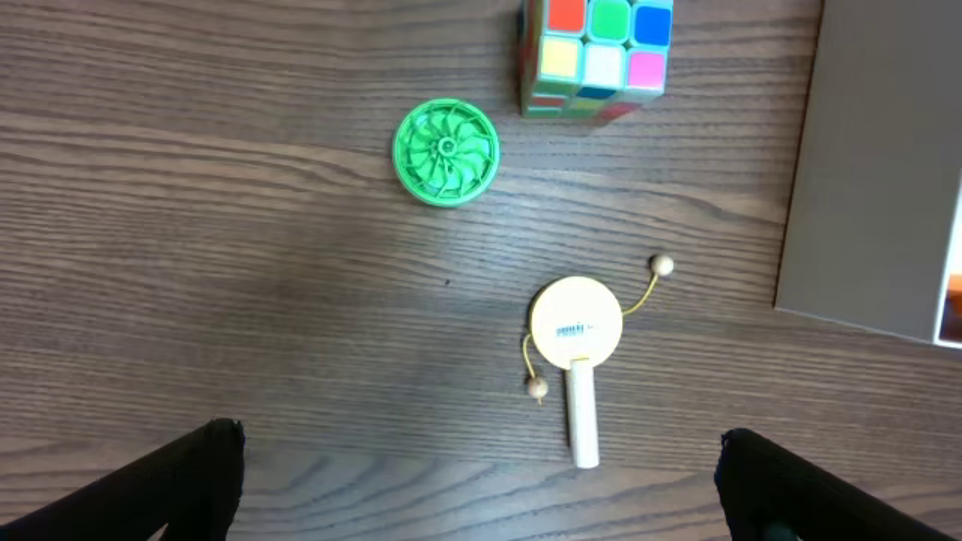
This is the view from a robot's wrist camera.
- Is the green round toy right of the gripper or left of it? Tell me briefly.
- Left, that's it.
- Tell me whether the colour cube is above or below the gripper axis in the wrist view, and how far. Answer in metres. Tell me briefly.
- 0.069 meters up.
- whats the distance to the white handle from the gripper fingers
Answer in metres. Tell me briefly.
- Approximately 0.180 meters.
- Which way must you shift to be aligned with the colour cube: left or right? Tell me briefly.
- Hmm, right.
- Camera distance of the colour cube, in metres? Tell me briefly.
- Maybe 0.203 meters.
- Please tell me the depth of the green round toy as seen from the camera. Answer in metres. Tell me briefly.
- 0.232 meters from the camera.
